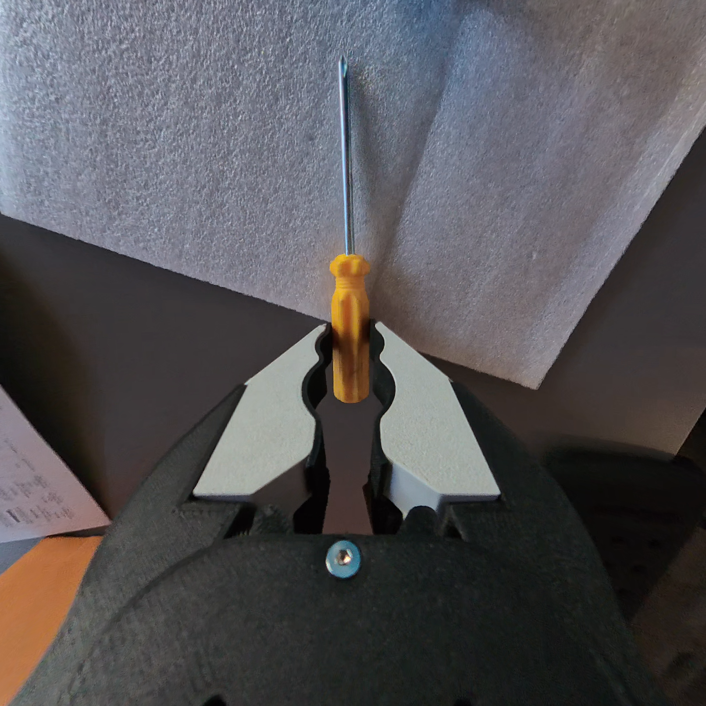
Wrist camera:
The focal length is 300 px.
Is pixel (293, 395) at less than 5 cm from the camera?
nope
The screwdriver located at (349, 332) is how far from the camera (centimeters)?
Looking through the camera, the screwdriver located at (349, 332) is about 13.7 cm away.
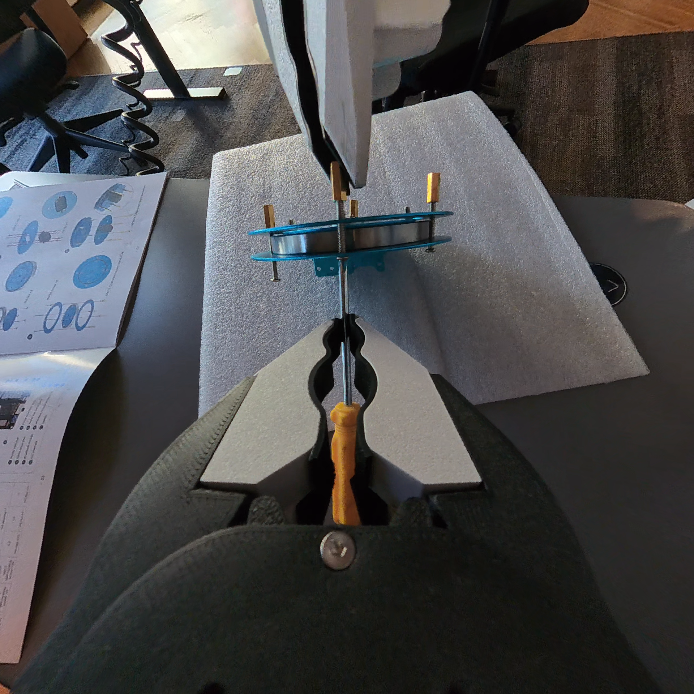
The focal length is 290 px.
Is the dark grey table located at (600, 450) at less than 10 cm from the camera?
nope
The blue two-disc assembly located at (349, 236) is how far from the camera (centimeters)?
Looking through the camera, the blue two-disc assembly located at (349, 236) is about 12.7 cm away.
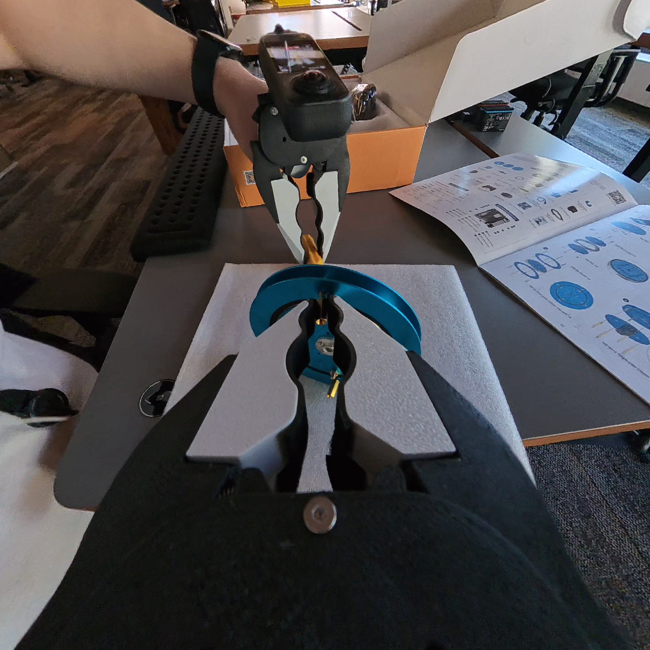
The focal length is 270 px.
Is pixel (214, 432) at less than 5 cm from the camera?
nope
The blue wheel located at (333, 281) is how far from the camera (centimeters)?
Looking through the camera, the blue wheel located at (333, 281) is about 14.6 cm away.
